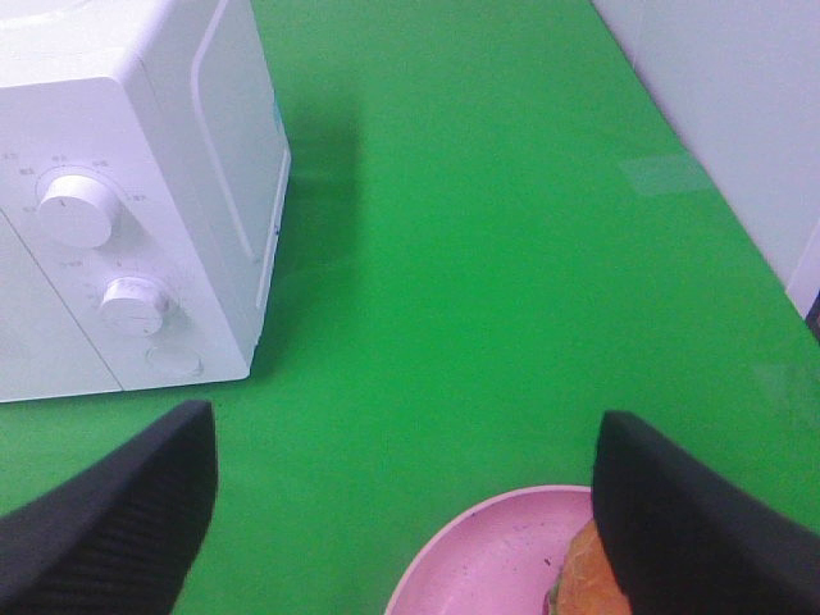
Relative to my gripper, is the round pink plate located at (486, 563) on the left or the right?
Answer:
right
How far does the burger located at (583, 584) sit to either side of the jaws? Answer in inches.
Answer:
3.0 inches right
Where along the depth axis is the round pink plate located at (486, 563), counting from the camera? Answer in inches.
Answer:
14.4 inches
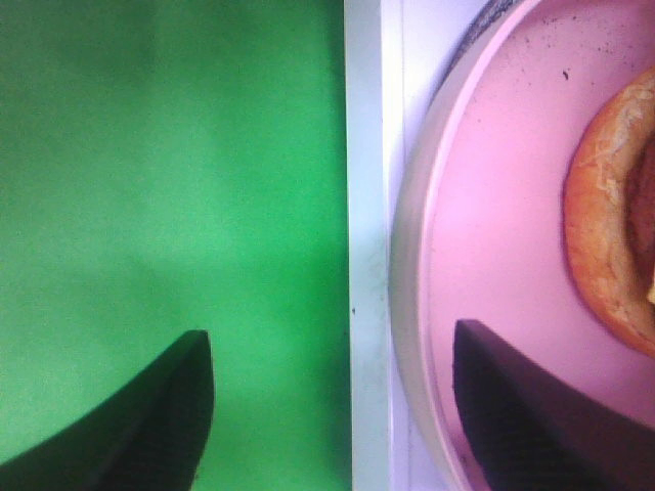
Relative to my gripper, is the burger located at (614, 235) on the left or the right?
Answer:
right
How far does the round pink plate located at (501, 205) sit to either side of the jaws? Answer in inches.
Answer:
2.6 inches right
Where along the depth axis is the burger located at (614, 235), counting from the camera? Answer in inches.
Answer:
7.2 inches
